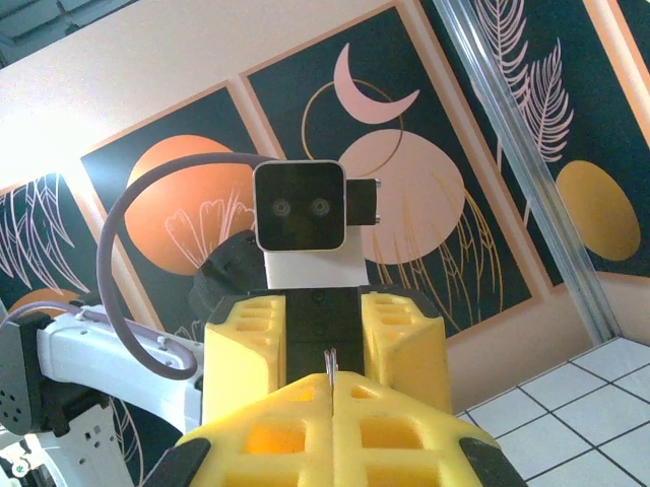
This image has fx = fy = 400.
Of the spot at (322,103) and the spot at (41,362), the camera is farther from the spot at (322,103).
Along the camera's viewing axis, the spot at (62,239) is 747 mm out.
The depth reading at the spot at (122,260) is 752 mm.
